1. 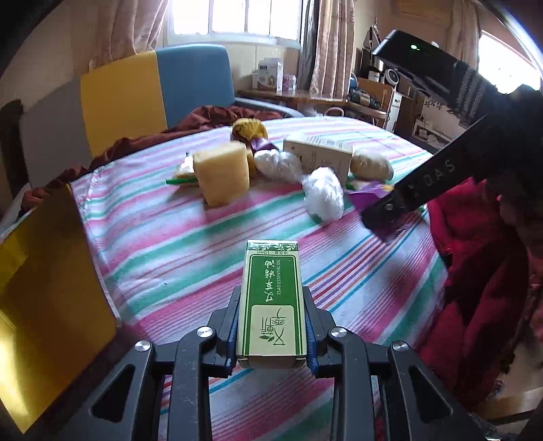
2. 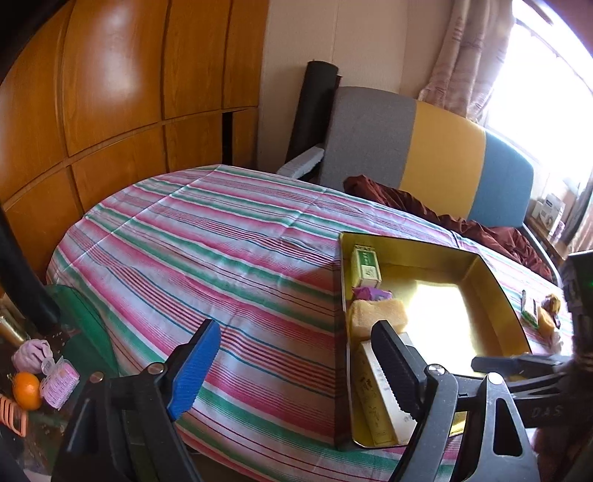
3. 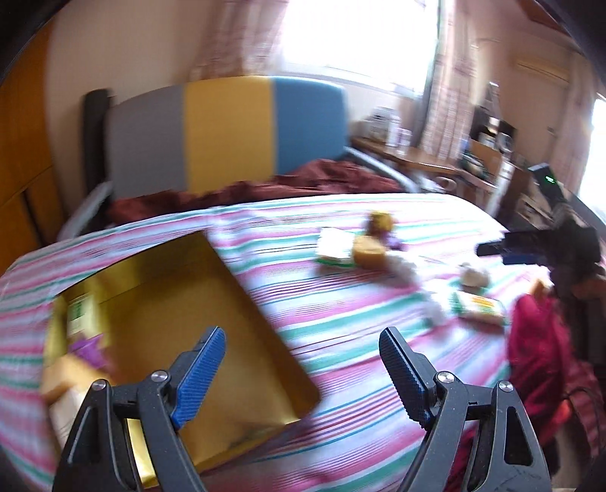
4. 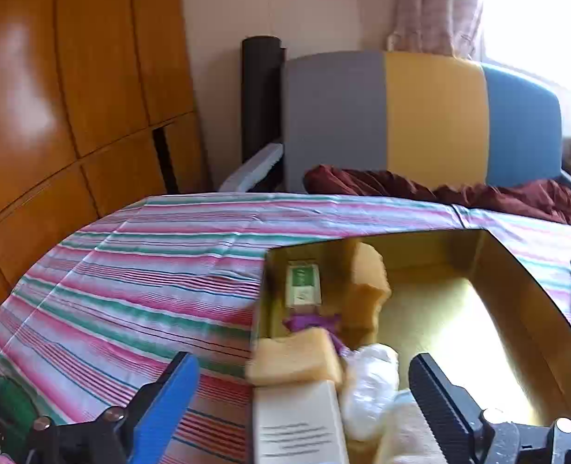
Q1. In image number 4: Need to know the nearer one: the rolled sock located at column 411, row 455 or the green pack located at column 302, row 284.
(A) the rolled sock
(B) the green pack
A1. (A)

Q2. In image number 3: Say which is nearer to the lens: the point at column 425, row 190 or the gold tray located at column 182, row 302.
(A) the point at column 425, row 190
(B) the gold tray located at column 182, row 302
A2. (B)

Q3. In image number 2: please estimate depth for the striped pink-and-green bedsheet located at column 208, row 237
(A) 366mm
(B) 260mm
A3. (A)

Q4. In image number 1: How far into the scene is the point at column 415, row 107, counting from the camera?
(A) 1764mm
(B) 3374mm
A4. (A)

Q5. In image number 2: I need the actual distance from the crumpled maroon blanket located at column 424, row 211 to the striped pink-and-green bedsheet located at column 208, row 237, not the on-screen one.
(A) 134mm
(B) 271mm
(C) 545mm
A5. (C)

